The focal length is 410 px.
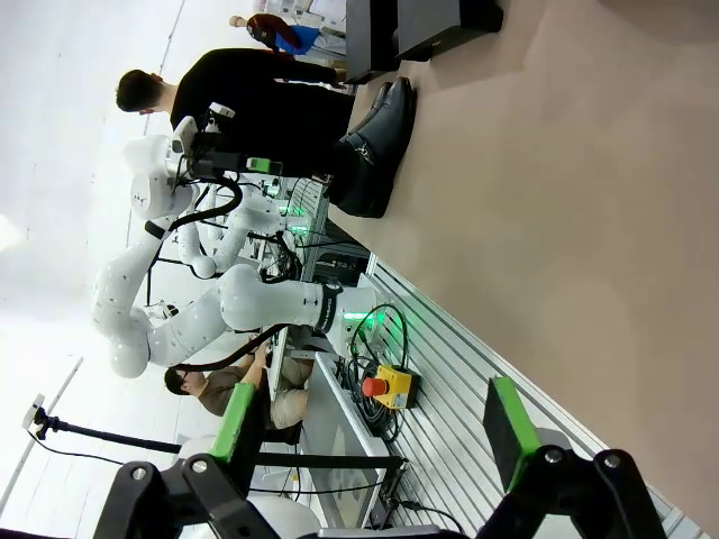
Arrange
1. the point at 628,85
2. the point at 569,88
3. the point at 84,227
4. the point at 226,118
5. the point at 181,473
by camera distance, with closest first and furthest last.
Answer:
the point at 181,473, the point at 628,85, the point at 569,88, the point at 226,118, the point at 84,227

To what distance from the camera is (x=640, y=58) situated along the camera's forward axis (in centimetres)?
24.7

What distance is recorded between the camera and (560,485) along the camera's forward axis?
0.289 ft

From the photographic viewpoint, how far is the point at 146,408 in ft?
9.694

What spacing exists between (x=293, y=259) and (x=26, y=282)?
161.40 inches

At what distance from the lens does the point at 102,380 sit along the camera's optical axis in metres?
3.058

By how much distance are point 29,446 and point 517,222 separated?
131.28 inches

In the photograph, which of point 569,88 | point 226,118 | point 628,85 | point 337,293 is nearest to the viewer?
point 628,85

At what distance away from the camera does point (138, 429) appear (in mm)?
2715

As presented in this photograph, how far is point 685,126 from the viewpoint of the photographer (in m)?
0.211

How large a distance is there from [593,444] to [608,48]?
413mm

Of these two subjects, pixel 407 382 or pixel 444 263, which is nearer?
pixel 444 263

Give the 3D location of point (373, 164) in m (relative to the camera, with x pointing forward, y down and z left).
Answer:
(0.691, -0.198, -0.023)

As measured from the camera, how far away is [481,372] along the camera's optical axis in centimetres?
61.9

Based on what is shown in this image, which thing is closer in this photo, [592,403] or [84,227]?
[592,403]

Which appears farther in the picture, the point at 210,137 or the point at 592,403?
the point at 210,137

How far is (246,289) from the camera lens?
36.05 inches

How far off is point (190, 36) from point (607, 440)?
202.14 inches

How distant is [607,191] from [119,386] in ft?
12.367

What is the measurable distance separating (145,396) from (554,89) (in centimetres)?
361.9

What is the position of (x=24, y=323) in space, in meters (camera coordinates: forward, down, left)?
(3.326, 0.504, 3.670)

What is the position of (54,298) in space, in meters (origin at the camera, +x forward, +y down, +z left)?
(3.942, 0.247, 3.711)

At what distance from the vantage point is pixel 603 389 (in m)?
0.261
